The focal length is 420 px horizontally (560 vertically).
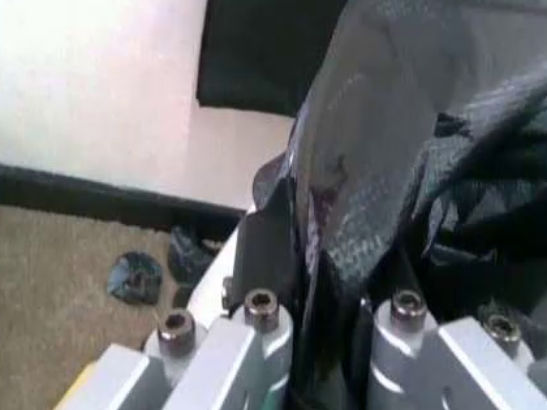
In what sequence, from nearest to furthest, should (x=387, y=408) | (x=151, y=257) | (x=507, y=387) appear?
(x=507, y=387), (x=387, y=408), (x=151, y=257)

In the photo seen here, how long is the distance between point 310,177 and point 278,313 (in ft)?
0.107

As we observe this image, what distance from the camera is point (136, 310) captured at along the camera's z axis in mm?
493

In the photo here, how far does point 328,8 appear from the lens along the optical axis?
35.1 cm

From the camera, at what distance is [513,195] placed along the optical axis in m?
0.123

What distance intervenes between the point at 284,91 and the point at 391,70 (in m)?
0.286

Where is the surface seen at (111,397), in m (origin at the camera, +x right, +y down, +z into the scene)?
(-0.027, 0.024, 0.070)

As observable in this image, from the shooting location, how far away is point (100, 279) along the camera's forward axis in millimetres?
495

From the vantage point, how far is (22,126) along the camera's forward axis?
1.418 feet

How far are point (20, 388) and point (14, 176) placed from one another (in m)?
0.173

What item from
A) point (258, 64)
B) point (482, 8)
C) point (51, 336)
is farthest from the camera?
point (51, 336)

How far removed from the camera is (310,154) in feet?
0.370

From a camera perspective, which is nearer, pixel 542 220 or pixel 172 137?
pixel 542 220

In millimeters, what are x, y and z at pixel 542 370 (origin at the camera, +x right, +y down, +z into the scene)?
(49, 22, 76)

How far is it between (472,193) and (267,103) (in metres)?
0.289

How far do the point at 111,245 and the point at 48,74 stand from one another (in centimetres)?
17.7

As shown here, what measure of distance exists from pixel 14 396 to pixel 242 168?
0.956 feet

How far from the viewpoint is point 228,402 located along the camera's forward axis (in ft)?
0.227

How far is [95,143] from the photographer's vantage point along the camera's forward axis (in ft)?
1.502

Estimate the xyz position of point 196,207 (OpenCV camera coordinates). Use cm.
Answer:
(-9.7, 0.2, 53.1)

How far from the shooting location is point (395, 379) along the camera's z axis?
87 millimetres

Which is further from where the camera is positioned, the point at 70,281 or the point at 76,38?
the point at 70,281
